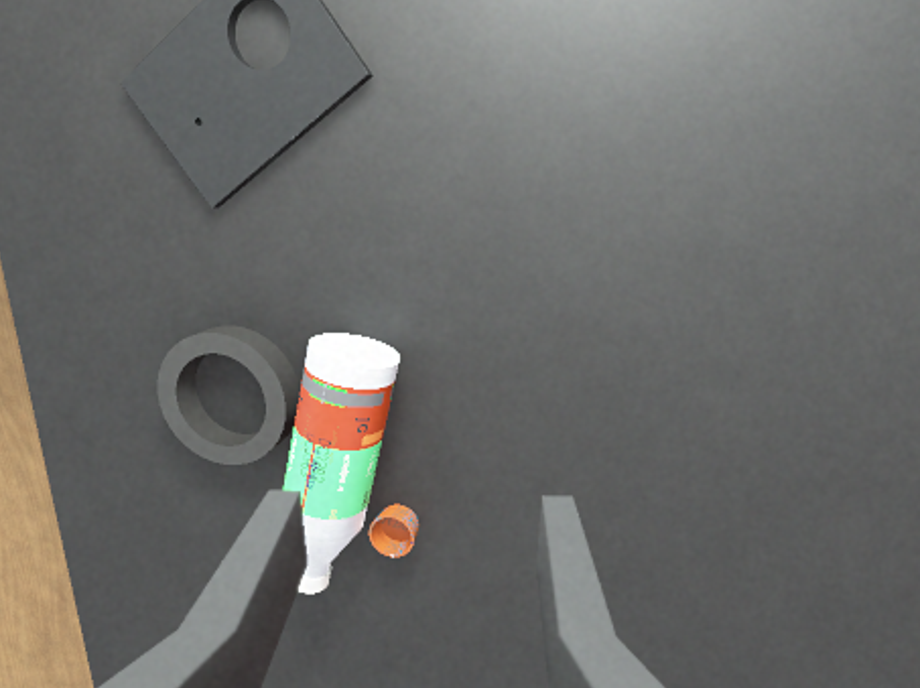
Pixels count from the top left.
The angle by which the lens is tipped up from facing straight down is 20°.
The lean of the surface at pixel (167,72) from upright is 90°.
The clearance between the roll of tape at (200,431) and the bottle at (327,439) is 1.5 cm.
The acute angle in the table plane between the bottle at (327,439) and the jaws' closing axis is 77°.
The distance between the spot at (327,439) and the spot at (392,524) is 11.8 cm.
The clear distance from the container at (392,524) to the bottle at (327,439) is 0.6 cm.
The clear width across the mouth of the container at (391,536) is 3.3 cm.
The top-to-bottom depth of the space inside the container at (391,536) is 1.7 cm.
